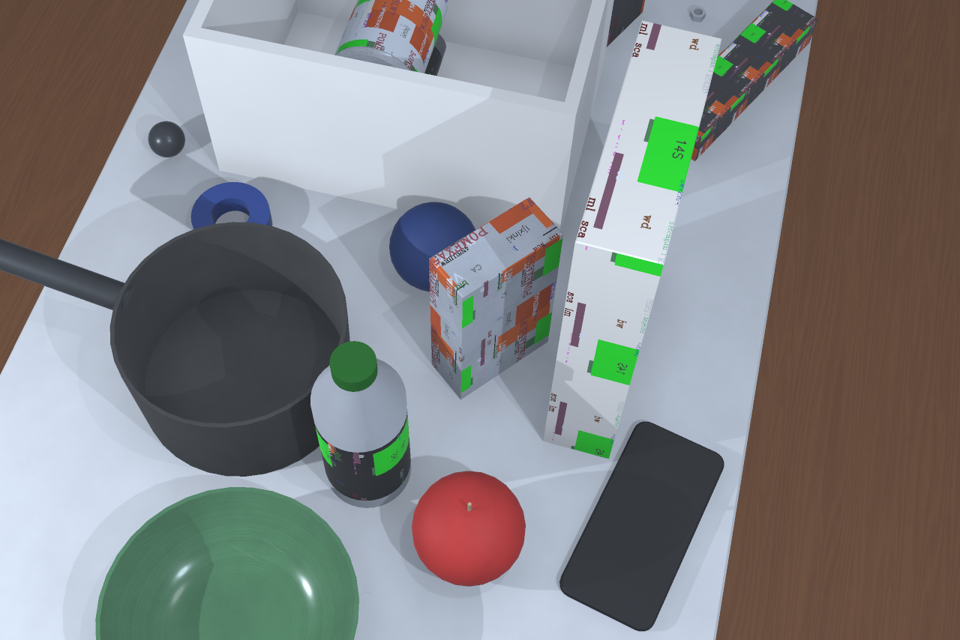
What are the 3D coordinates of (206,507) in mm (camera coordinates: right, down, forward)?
(-196, 134, 891)

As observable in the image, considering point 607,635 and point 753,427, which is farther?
point 753,427

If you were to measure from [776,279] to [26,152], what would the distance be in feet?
3.95

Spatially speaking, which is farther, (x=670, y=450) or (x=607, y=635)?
(x=670, y=450)

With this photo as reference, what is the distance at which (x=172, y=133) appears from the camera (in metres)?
1.06

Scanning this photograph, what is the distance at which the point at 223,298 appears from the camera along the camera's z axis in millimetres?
1011

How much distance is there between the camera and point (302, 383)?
3.200 ft

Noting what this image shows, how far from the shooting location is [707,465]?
94.4 centimetres

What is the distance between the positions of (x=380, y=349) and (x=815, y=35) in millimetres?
1433

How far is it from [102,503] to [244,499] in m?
0.12

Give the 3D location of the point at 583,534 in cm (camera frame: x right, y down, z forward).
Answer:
(7.6, 15.8, 91.6)

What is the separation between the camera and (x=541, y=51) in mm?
1132

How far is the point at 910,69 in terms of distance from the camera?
2.12 metres

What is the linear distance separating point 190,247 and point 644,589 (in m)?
0.42

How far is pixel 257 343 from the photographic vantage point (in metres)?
0.99

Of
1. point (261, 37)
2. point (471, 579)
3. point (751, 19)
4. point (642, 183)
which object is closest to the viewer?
point (642, 183)

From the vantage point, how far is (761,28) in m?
1.13
